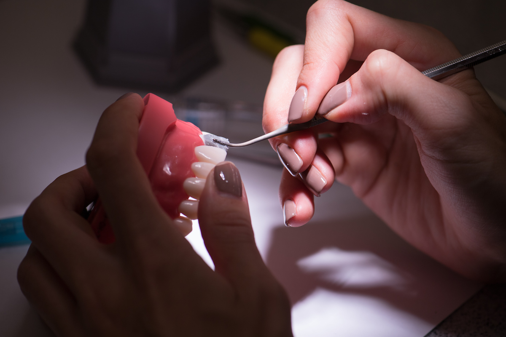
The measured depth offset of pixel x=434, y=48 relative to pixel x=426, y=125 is 41 mm.
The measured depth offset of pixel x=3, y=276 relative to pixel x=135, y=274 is 55 mm.
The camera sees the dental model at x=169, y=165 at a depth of 158 mm.
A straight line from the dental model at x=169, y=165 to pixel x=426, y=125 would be 100 mm long.
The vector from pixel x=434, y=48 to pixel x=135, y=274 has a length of 172 mm.
